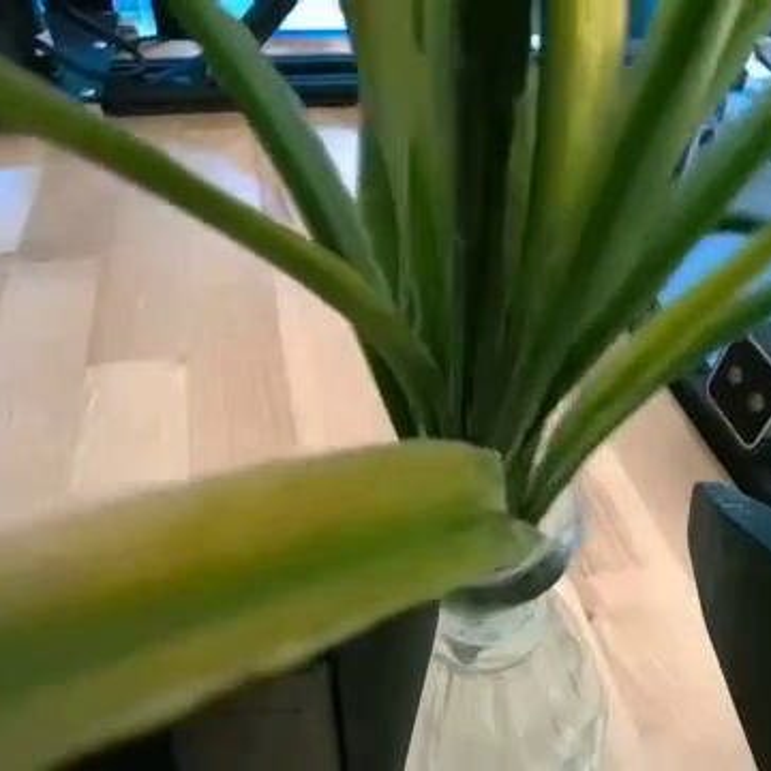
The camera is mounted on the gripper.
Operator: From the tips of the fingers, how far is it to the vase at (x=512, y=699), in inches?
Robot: around 5.3 inches
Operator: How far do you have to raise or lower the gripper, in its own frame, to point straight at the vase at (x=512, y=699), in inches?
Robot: 4.4 inches down
